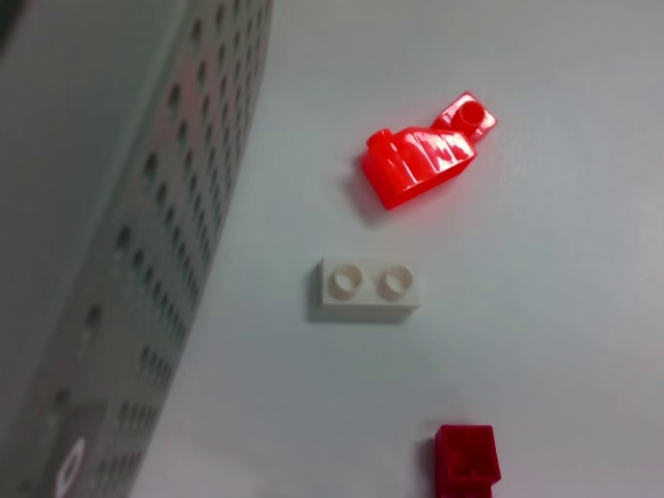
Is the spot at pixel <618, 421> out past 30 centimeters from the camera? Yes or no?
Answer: No.
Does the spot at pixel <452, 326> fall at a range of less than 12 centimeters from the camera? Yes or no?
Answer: No.
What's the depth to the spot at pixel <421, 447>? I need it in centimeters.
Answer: 19.5
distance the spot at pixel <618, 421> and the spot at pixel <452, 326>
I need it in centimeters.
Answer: 6.1
